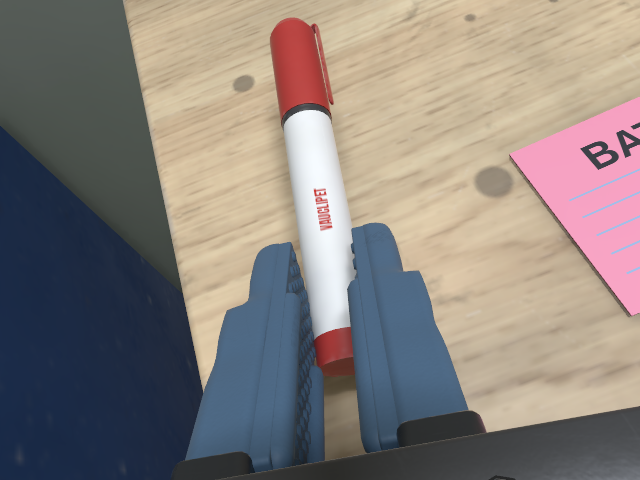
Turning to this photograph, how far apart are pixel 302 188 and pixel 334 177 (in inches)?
0.42

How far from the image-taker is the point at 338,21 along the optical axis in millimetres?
275

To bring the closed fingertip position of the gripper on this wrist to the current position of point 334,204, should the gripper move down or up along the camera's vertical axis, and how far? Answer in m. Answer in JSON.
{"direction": "up", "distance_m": 0.021}

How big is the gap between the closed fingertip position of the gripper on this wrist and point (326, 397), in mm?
55

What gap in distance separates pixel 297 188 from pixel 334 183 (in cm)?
1.2

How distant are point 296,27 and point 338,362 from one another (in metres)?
0.13

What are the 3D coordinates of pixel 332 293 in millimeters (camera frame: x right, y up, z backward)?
(3, -15, -146)

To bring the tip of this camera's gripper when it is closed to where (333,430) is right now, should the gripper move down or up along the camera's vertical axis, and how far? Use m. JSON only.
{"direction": "down", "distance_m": 0.054}

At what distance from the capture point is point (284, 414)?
9.0 centimetres

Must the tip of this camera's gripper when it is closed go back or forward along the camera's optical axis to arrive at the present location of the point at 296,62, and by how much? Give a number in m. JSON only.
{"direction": "forward", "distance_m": 0.037}

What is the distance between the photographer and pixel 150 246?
2.942 ft

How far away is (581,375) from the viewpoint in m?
0.17

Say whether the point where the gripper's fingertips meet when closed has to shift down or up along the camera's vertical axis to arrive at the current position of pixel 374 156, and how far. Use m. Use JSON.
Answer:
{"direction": "up", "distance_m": 0.046}

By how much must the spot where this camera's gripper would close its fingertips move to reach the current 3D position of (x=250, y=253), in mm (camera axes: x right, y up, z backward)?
(-32, 5, -66)

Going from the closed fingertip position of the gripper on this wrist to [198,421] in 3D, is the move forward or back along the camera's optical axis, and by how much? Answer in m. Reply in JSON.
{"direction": "back", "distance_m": 0.062}

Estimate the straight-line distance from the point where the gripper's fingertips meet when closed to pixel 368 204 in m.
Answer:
0.07

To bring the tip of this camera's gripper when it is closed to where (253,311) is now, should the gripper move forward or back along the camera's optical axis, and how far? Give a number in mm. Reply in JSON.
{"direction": "back", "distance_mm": 36}

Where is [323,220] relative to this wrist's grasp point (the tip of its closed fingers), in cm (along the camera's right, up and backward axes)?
(-0.2, 1.6, -0.4)

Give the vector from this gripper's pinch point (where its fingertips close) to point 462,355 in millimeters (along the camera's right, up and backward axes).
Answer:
(46, -29, -30)

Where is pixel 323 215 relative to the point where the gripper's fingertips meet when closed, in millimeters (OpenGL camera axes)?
(-2, 18, -5)
